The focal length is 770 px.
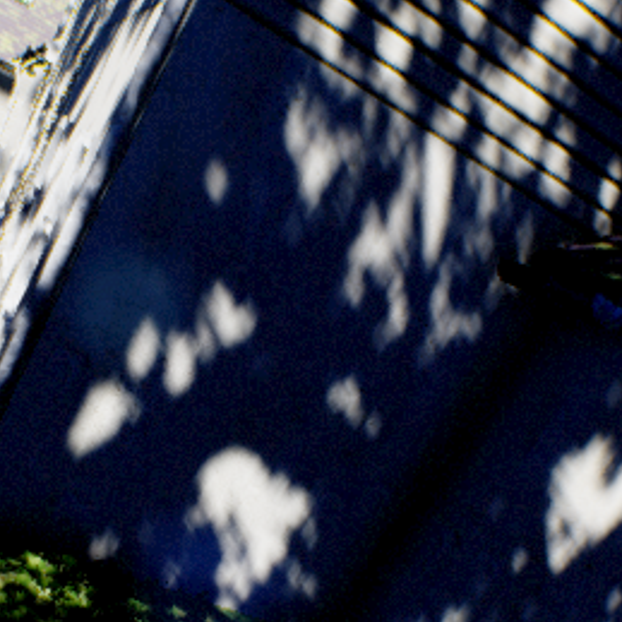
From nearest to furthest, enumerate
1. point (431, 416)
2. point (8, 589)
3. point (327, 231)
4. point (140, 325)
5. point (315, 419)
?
point (8, 589) < point (140, 325) < point (327, 231) < point (315, 419) < point (431, 416)

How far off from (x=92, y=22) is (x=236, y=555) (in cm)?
708

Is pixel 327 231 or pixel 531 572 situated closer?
pixel 327 231

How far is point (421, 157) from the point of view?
5125mm

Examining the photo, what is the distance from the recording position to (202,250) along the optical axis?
475 centimetres

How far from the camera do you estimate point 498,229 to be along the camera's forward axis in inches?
215

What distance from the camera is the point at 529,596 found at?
18.8ft

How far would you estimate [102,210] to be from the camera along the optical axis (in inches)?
175

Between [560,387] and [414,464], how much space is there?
1.12 metres

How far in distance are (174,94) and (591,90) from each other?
2.63 meters

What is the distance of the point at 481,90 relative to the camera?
5.15 meters

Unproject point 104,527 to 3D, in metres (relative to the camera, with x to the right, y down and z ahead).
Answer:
(-1.42, 1.49, 5.00)

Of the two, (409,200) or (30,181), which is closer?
(409,200)

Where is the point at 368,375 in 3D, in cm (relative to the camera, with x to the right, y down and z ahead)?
(36, 47, 543)

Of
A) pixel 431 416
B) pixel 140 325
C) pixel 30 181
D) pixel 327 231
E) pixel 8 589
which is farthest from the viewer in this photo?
pixel 30 181

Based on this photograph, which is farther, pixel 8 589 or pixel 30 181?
pixel 30 181

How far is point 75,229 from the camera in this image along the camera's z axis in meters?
4.46

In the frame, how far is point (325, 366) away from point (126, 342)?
1372 millimetres

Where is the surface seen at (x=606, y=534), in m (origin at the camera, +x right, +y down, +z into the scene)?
(2.05, 1.63, 5.81)

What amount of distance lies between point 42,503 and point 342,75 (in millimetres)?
3219

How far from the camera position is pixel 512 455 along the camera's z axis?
5.42m

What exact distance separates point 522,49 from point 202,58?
195cm

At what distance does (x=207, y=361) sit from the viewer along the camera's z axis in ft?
16.3
